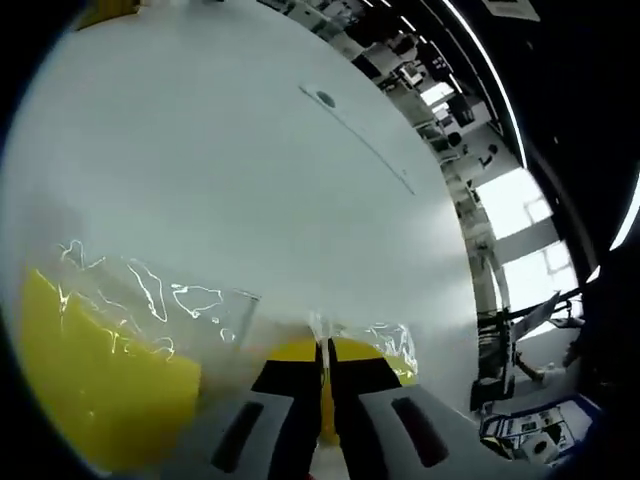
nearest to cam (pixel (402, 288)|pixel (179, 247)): pixel (179, 247)
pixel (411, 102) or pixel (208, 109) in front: pixel (208, 109)
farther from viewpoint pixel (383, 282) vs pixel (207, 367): pixel (383, 282)
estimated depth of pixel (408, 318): 22.6 cm
